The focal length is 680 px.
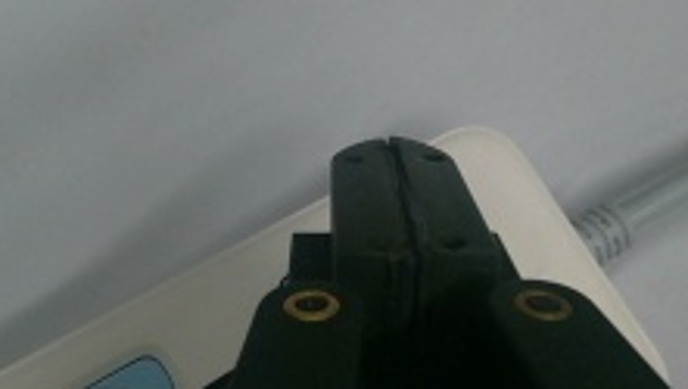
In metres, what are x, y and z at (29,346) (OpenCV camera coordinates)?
(-0.069, 0.033, 0.147)

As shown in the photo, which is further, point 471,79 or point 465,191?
point 471,79

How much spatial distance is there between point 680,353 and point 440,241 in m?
0.12

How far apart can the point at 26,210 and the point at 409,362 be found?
0.11m

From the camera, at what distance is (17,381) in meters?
0.12

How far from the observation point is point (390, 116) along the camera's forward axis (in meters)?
0.18

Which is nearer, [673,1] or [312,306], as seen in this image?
[312,306]

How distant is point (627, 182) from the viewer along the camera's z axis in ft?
0.59

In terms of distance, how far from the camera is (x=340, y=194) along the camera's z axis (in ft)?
0.30

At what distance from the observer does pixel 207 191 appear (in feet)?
0.54

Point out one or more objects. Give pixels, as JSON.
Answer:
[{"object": "ribbed cable collar", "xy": [602, 231]}]

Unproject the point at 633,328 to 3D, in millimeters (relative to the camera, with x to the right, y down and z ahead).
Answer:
(57, 26, 137)

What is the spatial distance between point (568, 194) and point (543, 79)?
33 mm

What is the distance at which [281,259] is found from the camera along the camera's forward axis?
129 millimetres

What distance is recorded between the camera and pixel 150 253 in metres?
0.16

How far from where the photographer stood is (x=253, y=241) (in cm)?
12.9

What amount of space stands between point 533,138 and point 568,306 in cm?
11.3

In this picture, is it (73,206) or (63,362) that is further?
(73,206)
